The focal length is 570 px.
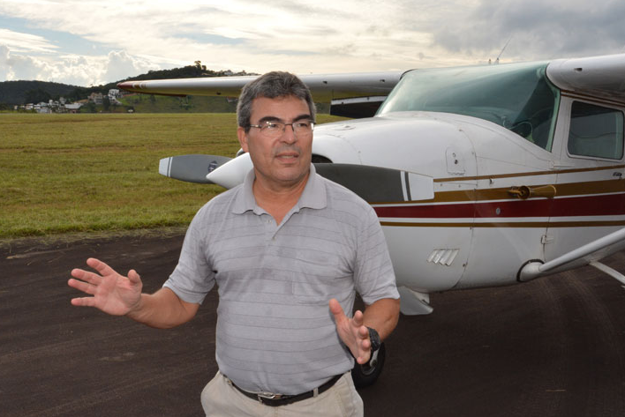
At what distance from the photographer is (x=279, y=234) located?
6.76 ft

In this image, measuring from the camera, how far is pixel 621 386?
14.3 ft

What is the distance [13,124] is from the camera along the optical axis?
42.5 metres

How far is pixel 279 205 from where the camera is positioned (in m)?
2.16

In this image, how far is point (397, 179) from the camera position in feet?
10.7

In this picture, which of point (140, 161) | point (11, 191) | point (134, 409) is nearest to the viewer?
point (134, 409)

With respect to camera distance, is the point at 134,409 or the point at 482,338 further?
the point at 482,338

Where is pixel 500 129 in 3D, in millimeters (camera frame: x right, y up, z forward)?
(1390, 589, 4183)

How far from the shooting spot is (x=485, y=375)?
4.54 meters

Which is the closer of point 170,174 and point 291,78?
point 291,78

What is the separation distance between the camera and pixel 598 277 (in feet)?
24.1

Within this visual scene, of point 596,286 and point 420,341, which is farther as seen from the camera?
point 596,286

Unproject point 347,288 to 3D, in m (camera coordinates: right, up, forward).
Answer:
(0.13, -0.30, 2.11)

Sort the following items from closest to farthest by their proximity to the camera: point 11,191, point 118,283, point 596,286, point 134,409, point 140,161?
1. point 118,283
2. point 134,409
3. point 596,286
4. point 11,191
5. point 140,161

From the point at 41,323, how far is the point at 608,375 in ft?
16.4

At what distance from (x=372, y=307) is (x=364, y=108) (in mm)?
6784

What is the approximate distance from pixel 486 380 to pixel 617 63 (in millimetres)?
2628

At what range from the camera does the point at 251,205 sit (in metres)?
2.12

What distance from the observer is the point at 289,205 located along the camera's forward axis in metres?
2.16

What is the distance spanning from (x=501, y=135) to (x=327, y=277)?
2.60 metres

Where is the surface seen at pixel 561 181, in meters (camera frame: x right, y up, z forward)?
(1.97, 0.22, 4.47)

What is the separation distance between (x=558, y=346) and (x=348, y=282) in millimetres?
3786

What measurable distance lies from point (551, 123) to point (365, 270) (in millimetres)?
3065
